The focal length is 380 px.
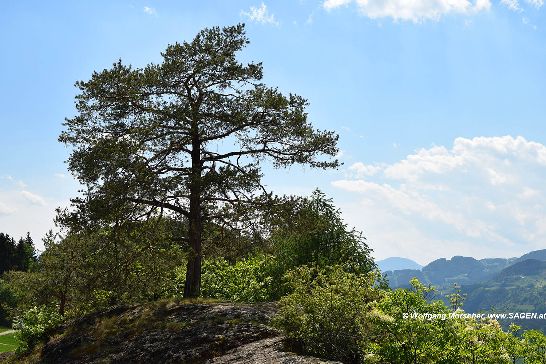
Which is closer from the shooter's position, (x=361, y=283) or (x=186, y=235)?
(x=361, y=283)

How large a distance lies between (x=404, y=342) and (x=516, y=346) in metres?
1.79

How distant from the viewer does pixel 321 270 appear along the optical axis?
973 cm

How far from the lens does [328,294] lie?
7.00 m

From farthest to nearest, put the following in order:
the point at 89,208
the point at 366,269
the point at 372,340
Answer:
the point at 366,269, the point at 89,208, the point at 372,340

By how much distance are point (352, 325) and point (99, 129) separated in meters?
11.9

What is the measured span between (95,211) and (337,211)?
32.6 feet

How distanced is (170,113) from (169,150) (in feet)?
5.50

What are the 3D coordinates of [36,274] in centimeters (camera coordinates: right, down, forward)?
(-1080, 423, 1727)

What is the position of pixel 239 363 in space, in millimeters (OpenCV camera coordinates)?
(-652, 3511, 7316)

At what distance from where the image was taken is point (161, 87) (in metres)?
14.6

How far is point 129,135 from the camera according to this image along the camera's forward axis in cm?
1384

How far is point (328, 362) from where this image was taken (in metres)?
6.16

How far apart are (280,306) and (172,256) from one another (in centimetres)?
476

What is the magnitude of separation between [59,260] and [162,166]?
542 centimetres

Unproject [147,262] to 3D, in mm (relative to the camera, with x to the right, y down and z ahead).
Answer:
(-4656, 2994, 14039)

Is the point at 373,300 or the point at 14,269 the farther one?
the point at 14,269

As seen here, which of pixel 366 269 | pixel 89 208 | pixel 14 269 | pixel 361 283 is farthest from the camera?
pixel 14 269

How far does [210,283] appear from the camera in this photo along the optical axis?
1753cm

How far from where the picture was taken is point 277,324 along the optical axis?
743 cm

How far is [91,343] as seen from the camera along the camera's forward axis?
37.8 ft

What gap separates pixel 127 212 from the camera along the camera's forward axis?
12945mm

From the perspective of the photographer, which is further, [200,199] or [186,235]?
[186,235]
